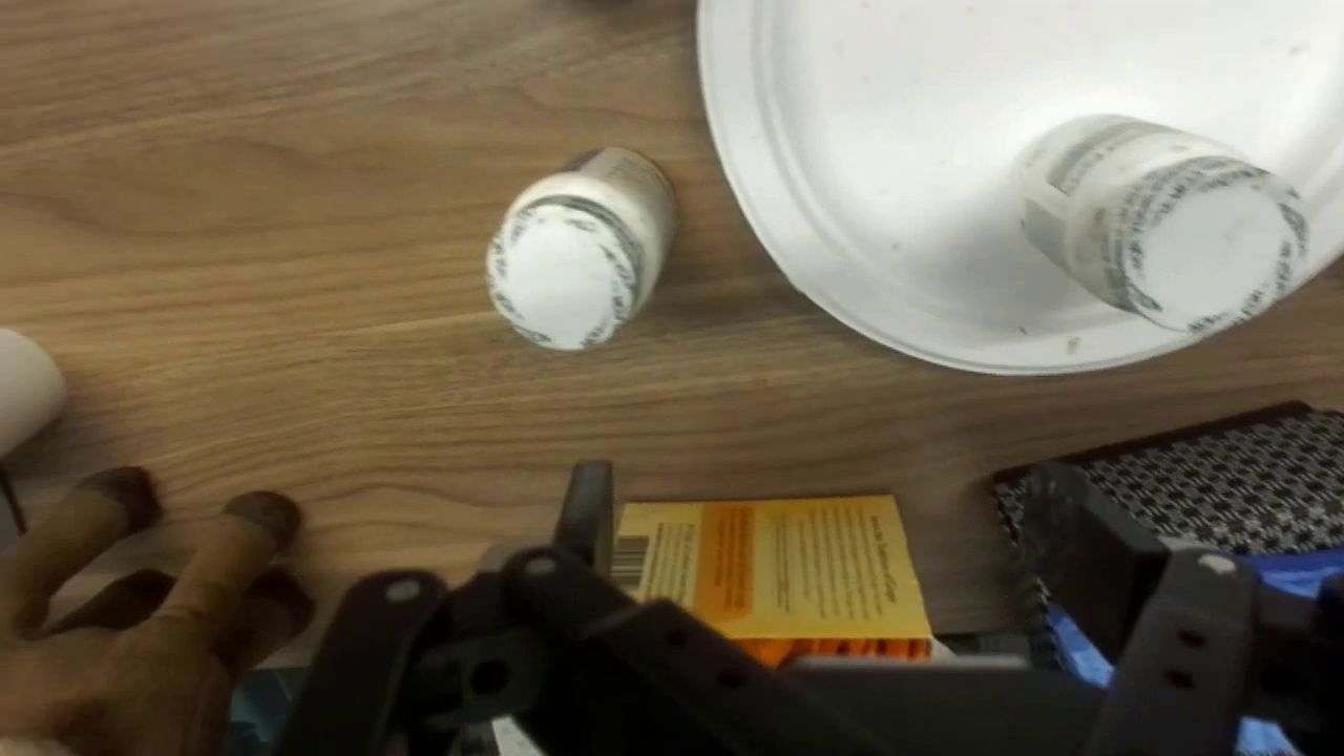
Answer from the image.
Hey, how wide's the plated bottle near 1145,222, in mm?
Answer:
48 mm
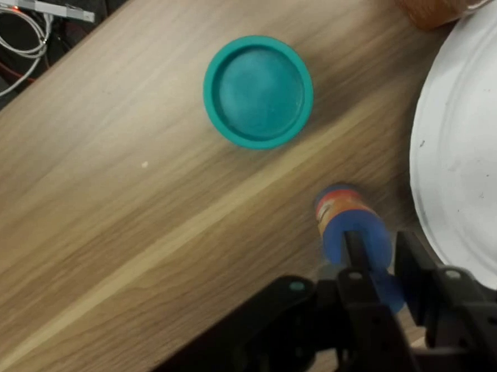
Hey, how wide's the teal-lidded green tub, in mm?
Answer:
50 mm
